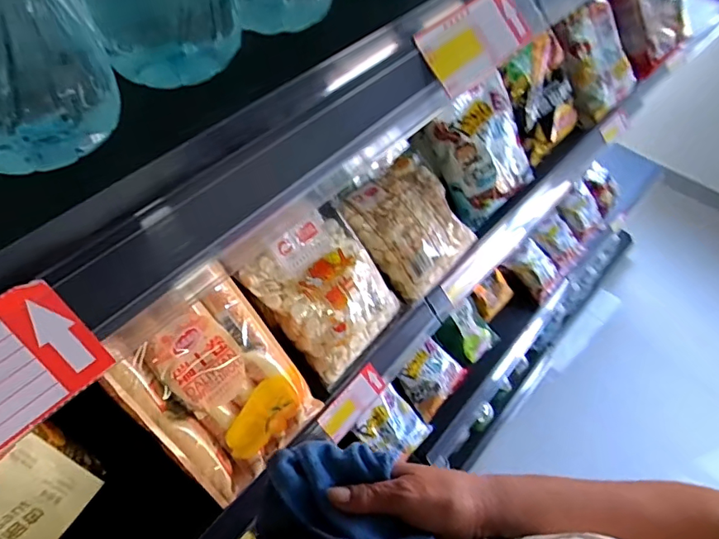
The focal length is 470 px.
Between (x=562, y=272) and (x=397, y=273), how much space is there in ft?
3.060

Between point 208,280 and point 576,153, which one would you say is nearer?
point 208,280

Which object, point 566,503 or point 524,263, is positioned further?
point 524,263

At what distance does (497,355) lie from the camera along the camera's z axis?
1.410 metres

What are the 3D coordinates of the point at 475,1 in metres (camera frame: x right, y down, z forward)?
(0.068, -0.157, 0.276)

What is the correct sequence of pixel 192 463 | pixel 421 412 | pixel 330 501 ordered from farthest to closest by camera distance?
1. pixel 421 412
2. pixel 192 463
3. pixel 330 501

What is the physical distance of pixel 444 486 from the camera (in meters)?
0.356

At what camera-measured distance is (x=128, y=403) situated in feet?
1.305

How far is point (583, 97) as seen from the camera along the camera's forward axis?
85.0 cm

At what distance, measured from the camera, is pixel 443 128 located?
0.632m

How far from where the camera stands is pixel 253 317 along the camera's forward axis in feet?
1.511

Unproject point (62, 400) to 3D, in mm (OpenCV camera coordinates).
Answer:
(-96, 42, 152)

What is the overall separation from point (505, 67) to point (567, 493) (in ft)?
1.952

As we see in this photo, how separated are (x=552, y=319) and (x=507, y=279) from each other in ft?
0.976

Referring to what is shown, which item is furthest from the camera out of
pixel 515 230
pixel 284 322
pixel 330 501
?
pixel 515 230

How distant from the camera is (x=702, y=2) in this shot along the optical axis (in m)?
1.326

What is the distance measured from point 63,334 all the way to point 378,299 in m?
0.425

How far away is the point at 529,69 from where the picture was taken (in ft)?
2.420

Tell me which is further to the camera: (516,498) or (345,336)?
(345,336)

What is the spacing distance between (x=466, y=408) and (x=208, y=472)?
3.200ft

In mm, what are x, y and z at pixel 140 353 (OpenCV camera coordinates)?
(-189, 72, 407)

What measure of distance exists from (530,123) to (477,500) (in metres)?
0.615

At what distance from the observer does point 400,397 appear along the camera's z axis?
1047 mm
